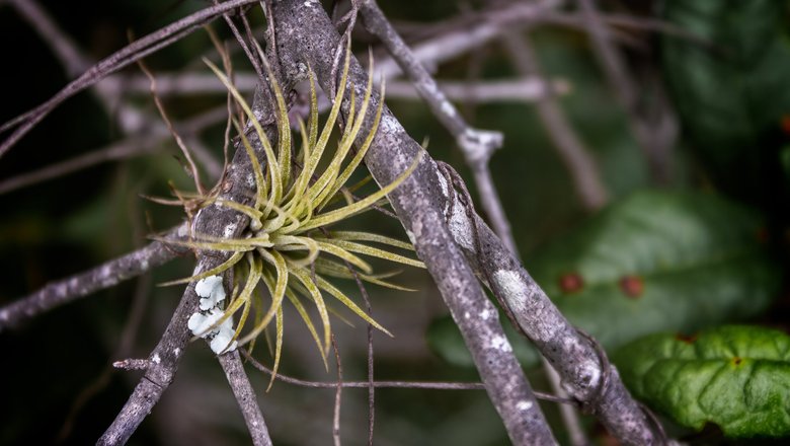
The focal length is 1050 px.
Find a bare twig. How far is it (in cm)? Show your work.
Position in the image: (394, 88)
Endpoints: (114, 84), (568, 88)
Apparent span = sqrt((568 - 114)^2 + (88 - 84)^2) = 454 px
True span: about 21.5 cm
Depth = focal length * true span / apparent span = 1050 * 21.5 / 454 = 49.7 cm
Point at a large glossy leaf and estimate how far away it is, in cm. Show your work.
Position in the image: (647, 270)
Endpoints: (431, 327), (763, 242)
Apparent span = sqrt((763 - 431)^2 + (327 - 242)^2) = 343 px
True span: about 13.8 cm
Depth = focal length * true span / apparent span = 1050 * 13.8 / 343 = 42.2 cm
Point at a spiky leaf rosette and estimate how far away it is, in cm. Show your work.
Position in the image: (301, 220)
Endpoints: (277, 366), (346, 50)
Apparent span = sqrt((346 - 277)^2 + (366 - 50)^2) = 323 px
True span: about 9.6 cm
Depth = focal length * true span / apparent span = 1050 * 9.6 / 323 = 31.2 cm
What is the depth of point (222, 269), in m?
0.302
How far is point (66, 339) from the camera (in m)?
0.514
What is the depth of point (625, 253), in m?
0.421
